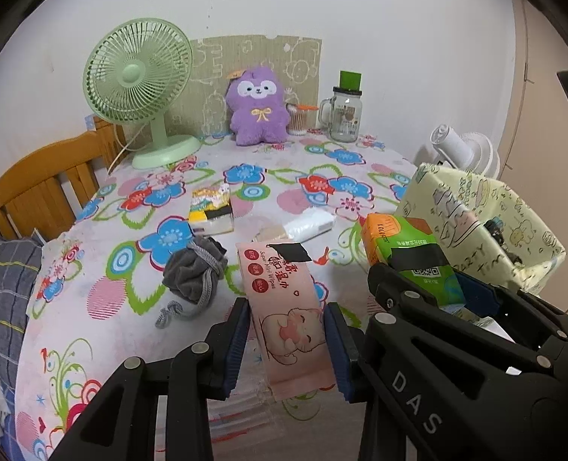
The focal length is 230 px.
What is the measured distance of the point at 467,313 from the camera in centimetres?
12.0

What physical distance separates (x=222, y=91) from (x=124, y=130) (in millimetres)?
295

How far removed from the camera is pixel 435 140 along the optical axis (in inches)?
24.23

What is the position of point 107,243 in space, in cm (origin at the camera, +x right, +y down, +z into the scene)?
(-23.5, 1.3, 24.2)

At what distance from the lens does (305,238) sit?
24.8 centimetres

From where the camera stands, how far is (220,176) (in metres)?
0.37

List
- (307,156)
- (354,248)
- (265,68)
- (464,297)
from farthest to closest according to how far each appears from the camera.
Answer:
(265,68)
(307,156)
(354,248)
(464,297)

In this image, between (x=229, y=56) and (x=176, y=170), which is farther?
(x=229, y=56)

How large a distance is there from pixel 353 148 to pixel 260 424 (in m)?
0.54

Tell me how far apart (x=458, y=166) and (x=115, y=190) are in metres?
0.98

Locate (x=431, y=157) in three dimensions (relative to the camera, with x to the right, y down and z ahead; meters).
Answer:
(0.613, -0.317, 0.791)

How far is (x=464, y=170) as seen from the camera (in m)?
0.61

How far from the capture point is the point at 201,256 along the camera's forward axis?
18.6cm

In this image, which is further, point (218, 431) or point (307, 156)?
point (307, 156)

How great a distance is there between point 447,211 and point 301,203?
0.19m

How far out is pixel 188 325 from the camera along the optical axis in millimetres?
170

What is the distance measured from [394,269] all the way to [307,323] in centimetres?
5.5

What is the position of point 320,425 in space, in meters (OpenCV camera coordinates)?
(0.024, 0.129, 0.113)

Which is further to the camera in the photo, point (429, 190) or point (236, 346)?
point (429, 190)

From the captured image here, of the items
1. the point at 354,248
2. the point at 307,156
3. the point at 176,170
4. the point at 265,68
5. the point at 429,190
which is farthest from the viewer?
the point at 265,68

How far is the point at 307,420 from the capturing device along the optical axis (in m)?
0.12

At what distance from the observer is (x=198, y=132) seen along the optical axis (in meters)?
0.57

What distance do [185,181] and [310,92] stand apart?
0.44 meters
